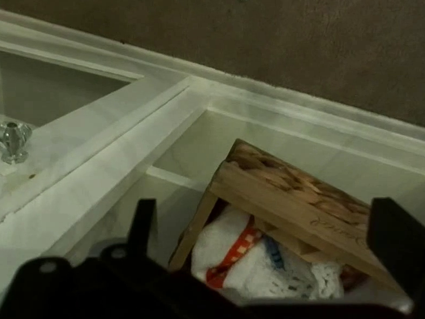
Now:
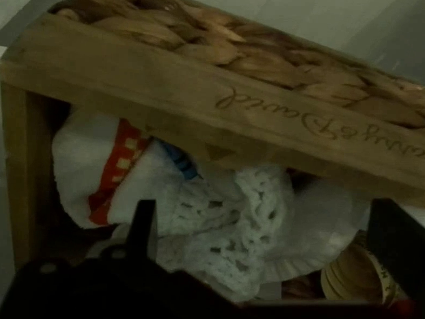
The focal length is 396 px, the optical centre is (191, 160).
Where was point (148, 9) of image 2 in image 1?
[270, 167]
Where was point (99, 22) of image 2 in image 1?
[249, 170]
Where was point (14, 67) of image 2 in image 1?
[218, 186]
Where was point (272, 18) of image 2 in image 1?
[327, 179]
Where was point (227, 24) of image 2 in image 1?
[312, 182]
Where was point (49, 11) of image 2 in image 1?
[226, 160]
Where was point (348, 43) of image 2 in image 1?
hidden
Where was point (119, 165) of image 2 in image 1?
[239, 250]
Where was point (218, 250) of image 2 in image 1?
hidden
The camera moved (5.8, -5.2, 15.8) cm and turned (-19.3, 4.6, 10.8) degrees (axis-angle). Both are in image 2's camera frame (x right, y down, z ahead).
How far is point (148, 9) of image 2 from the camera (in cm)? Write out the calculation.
In image 1: (270, 167)
Lens distortion: small
Corrected for the turn = (270, 167) rotated by (19.3, -4.6, -10.8) degrees = (228, 18)
Disparity in x = 228 - 148 = 80 px
Pixels from centre = 228 - 191 = 37 px
Depth = (focal length · move right - pixels from centre · move ahead) / disparity = (396 · 5.8 - 37 · 15.8) / 80 = (2296.8 - 584.6) / 80 = 1712.2 / 80 = 21.4 cm
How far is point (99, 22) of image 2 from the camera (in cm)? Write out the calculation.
In image 1: (249, 170)
Lens distortion: small
Corrected for the turn = (249, 170) rotated by (19.3, -4.6, -10.8) degrees = (207, 25)
Disparity in x = 207 - 99 = 108 px
Pixels from centre = 207 - 191 = 16 px
Depth = (focal length · move right - pixels from centre · move ahead) / disparity = (396 · 5.8 - 16 · 15.8) / 108 = (2296.8 - 252.8) / 108 = 2044 / 108 = 18.9 cm
